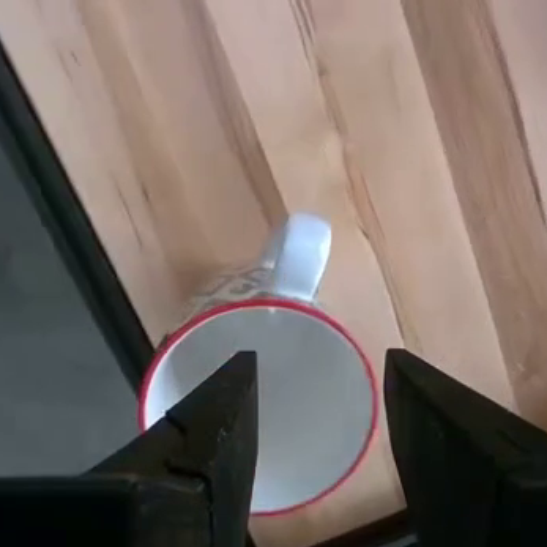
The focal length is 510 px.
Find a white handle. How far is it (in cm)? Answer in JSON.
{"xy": [297, 253], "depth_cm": 17.7}
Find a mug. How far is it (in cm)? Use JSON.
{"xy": [256, 314], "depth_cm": 17.1}
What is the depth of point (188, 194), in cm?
26.2
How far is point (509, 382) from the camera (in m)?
0.31
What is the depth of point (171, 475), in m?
0.06
